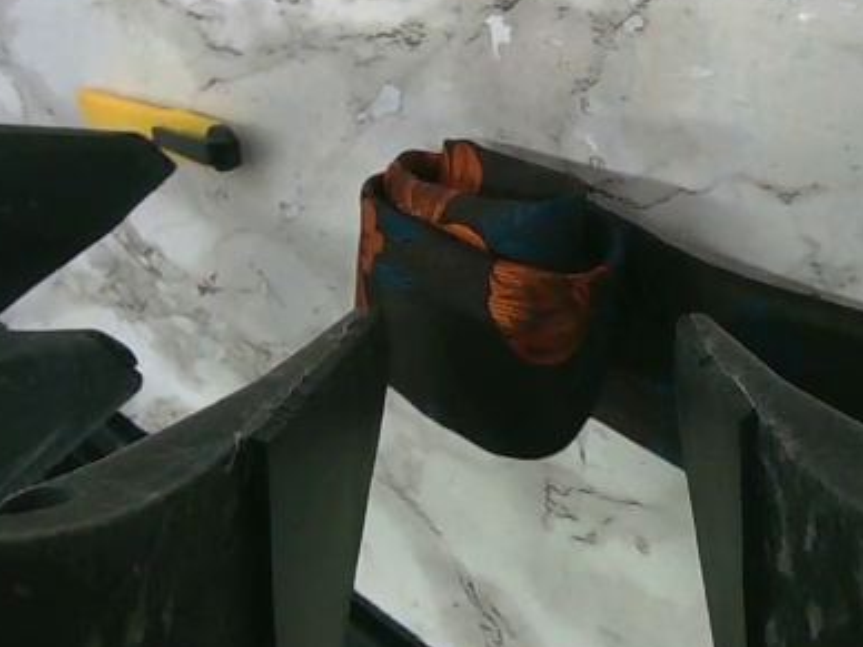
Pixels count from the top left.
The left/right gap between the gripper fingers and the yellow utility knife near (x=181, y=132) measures 10.6 cm left.
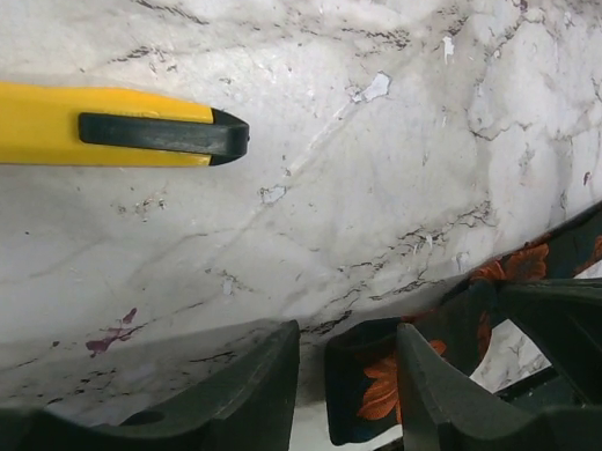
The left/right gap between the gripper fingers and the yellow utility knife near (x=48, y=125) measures 5.5 cm left.
